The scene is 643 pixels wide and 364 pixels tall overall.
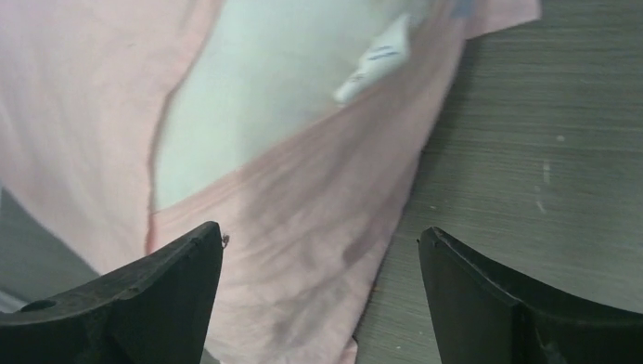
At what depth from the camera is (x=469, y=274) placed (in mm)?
98

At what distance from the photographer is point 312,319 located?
0.309m

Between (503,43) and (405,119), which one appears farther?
(503,43)

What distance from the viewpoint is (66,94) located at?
0.227 metres

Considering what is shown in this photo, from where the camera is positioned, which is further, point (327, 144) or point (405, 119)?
point (405, 119)

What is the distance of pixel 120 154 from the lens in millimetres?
218

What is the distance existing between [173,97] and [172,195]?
0.182 ft

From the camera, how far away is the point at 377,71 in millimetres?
197

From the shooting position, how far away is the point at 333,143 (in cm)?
22.4

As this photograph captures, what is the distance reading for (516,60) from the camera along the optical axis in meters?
0.294

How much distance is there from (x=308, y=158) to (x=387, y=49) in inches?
2.76

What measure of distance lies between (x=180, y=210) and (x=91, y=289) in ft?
0.474

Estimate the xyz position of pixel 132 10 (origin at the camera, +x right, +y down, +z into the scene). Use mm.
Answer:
(-92, -83, 196)

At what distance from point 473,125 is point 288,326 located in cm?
20.5

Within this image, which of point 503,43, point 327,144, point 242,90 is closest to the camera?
point 242,90

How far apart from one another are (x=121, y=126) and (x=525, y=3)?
0.938ft

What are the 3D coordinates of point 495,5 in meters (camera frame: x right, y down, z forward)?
(0.131, -0.133, 0.301)

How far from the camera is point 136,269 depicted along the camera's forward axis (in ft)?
0.326

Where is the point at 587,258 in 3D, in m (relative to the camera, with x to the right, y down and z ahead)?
(0.184, 0.053, 0.271)

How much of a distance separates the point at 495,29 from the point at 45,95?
1.010 ft

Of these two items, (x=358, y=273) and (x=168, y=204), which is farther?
(x=358, y=273)

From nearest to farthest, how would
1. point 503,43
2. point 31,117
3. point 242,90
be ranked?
point 242,90 < point 31,117 < point 503,43

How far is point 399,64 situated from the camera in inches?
7.68
